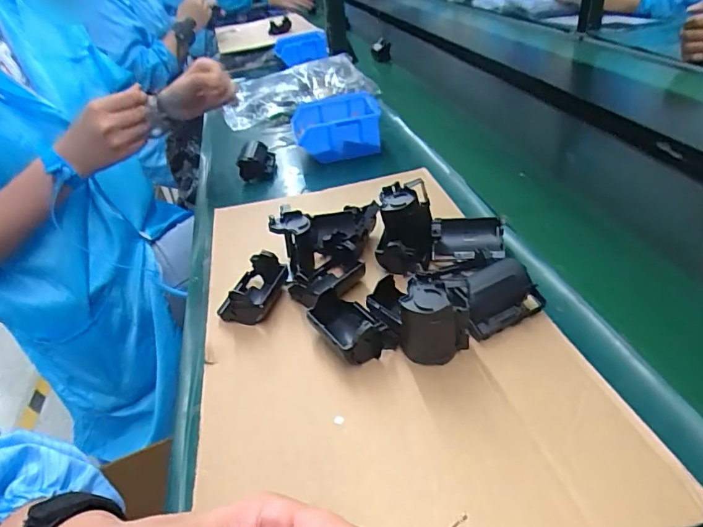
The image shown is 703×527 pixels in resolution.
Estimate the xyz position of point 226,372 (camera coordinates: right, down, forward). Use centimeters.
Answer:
(-10.8, 9.4, 41.5)

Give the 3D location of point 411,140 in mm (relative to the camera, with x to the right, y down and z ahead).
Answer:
(95, -194, 756)

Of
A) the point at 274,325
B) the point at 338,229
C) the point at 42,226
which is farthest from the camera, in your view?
the point at 42,226

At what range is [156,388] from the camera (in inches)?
31.07

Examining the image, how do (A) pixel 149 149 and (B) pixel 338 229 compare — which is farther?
(A) pixel 149 149

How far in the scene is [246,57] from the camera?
141.5cm

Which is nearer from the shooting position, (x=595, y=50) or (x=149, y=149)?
(x=595, y=50)

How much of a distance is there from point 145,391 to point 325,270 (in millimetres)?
467

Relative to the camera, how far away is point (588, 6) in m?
1.265

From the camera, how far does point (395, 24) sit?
1.843 meters

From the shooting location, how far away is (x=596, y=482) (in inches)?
11.40

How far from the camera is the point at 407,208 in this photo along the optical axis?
0.475 metres

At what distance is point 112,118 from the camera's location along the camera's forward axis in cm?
59.1

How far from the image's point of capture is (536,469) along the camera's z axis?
302 mm

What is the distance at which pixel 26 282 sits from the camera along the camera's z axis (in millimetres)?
683

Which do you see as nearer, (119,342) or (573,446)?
(573,446)

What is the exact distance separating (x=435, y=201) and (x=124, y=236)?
47.5cm

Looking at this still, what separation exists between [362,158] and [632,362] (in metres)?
0.516

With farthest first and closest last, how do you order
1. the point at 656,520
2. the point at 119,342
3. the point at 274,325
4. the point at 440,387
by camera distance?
the point at 119,342, the point at 274,325, the point at 440,387, the point at 656,520

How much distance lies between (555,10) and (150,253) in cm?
141.8

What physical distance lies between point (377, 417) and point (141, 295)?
51.7cm

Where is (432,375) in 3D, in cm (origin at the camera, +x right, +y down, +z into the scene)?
(6.5, 9.0, 38.6)

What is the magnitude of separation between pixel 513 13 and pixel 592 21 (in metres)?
0.372
